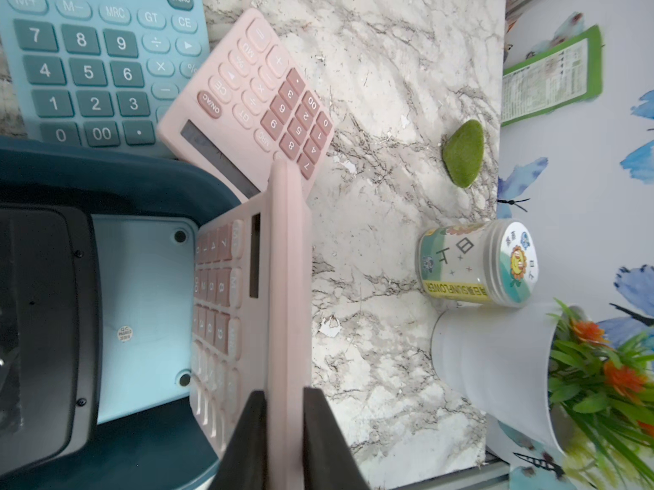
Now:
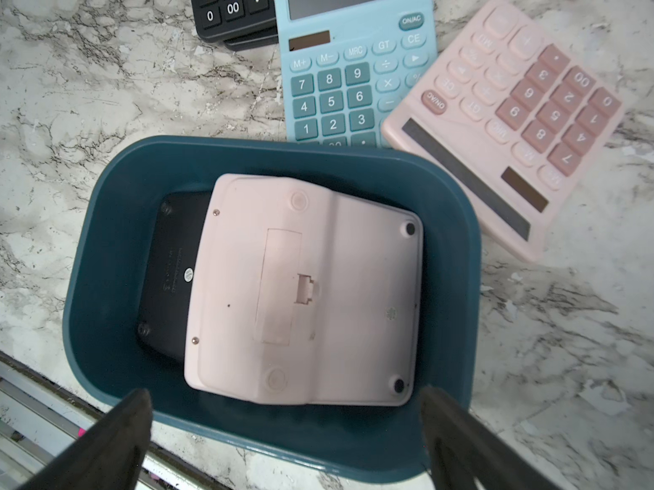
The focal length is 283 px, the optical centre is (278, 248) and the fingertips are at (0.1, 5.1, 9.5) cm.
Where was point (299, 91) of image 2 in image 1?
[31, 44]
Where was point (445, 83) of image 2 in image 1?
[218, 87]
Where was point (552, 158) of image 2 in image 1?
[299, 165]
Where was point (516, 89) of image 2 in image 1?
[273, 103]
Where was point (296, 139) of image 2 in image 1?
[40, 116]
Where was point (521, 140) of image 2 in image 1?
[279, 149]
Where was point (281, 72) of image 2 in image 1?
out of view
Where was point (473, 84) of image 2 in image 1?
[241, 92]
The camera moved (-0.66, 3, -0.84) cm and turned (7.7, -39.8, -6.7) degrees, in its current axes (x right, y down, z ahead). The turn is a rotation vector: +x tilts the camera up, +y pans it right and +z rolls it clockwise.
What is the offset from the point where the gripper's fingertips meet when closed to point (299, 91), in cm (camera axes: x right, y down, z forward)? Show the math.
Match in image 1: (31, 44)
Lens distortion: small
With the camera's turn undone = (31, 44) rotated by (-7.7, 39.8, 6.7) degrees = (293, 125)
Shift in y = 125 - 91 = 34 px
Pixels from centre = 125 - 248 = -123 px
Depth = (focal length · move down - pixels from centre · move ahead) / shift = (283 · 3 - (-123) · (-0.84)) / 34 = (849 - 103.32) / 34 = 745.68 / 34 = 21.9 cm
Right of the camera ≈ 1.6 cm
Down from the camera ≈ -11.3 cm
From the fingertips = (right, down, depth) - fingertips = (1.6, -11.3, 21.9) - (0.1, 5.1, 9.5) = (1.5, -16.4, 12.4) cm
Between the fingers? no
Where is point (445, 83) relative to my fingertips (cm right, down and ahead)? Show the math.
Match in image 1: (218, 87)
Lens distortion: small
With the camera's turn undone = (218, 87) rotated by (-7.7, 39.8, 6.7) degrees = (444, 125)
Shift in y = 125 - 83 = 42 px
Pixels from centre = 125 - 248 = -123 px
Depth = (focal length · move down - pixels from centre · move ahead) / shift = (283 · 3 - (-123) · (-0.84)) / 42 = (849 - 103.32) / 42 = 745.68 / 42 = 17.8 cm
Right of the camera ≈ 10.5 cm
Down from the camera ≈ -9.7 cm
From the fingertips = (right, down, depth) - fingertips = (10.5, -9.7, 17.8) - (0.1, 5.1, 9.5) = (10.4, -14.8, 8.3) cm
Between the fingers? no
